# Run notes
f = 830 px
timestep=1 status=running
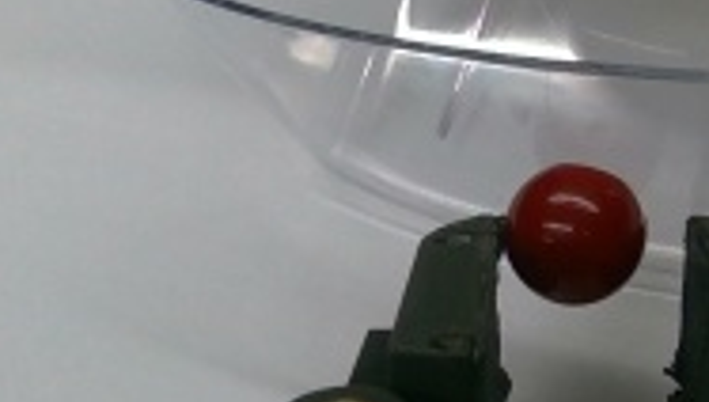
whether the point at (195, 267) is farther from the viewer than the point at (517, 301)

Yes

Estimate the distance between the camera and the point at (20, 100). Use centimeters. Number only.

21.7

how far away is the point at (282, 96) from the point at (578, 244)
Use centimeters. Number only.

10.3

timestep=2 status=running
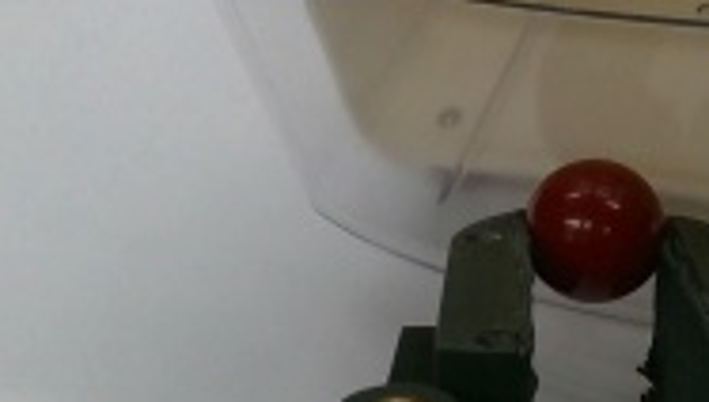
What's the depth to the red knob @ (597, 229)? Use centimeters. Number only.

9.6

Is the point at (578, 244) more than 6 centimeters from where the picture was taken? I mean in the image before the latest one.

Yes

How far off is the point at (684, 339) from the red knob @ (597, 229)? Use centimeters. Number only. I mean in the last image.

1.8

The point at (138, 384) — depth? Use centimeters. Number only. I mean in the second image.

17.9

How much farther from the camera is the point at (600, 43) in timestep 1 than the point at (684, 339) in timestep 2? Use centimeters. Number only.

8.6

